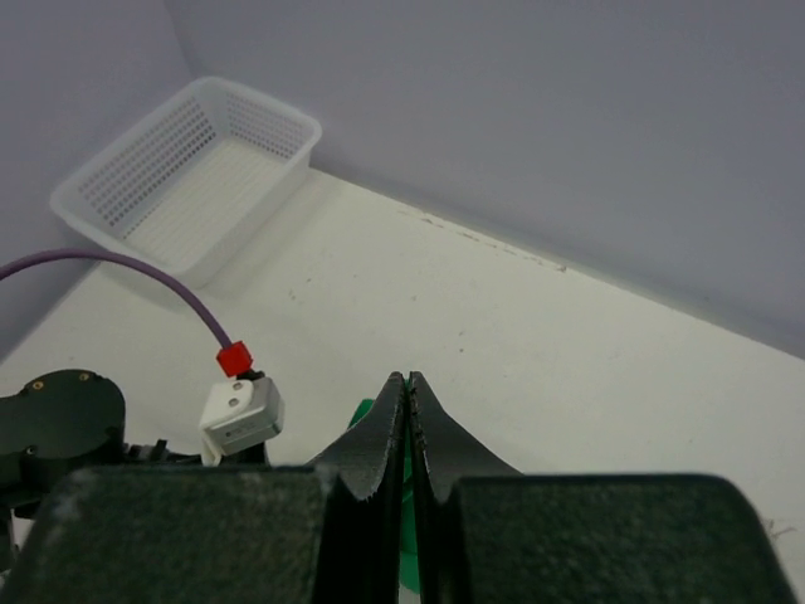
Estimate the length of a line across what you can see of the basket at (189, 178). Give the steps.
Physical size ≈ 25.9 cm
Edges: (140, 121), (253, 235)
Apparent size = √((253 - 140)² + (235 - 121)²) = 161 px
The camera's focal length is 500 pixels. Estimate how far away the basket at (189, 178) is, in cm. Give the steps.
Depth = focal length · physical size / apparent size = 500 · 25.9 / 161 = 80.4 cm
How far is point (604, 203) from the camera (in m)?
0.68
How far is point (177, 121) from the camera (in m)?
0.82
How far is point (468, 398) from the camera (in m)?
0.67
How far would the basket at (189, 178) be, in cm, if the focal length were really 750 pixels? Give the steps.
Depth = focal length · physical size / apparent size = 750 · 25.9 / 161 = 120.7 cm
